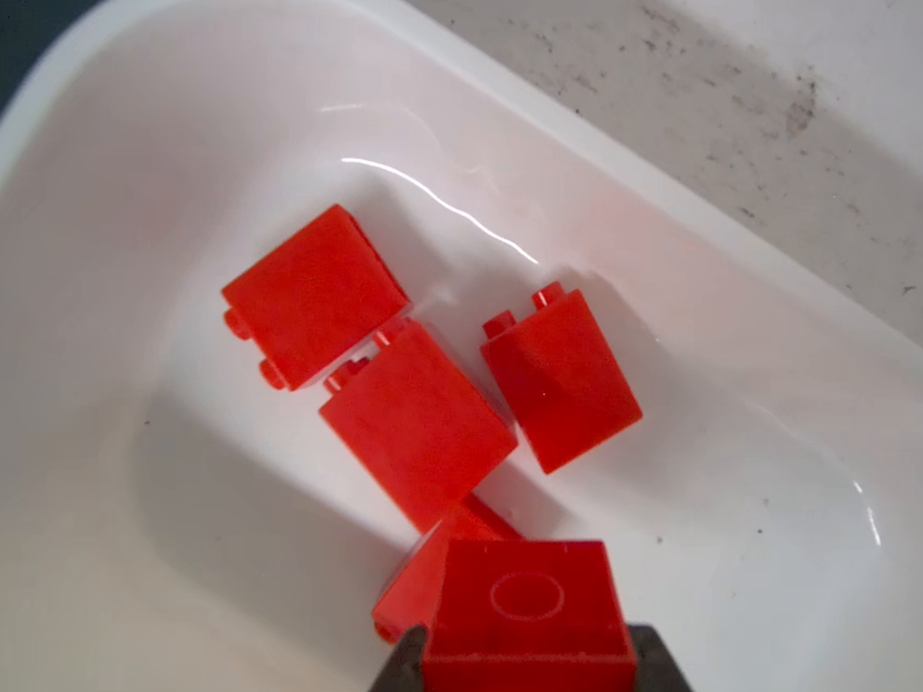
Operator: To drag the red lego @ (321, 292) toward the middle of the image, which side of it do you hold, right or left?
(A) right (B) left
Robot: A
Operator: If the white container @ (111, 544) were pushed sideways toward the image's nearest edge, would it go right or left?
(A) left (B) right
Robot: A
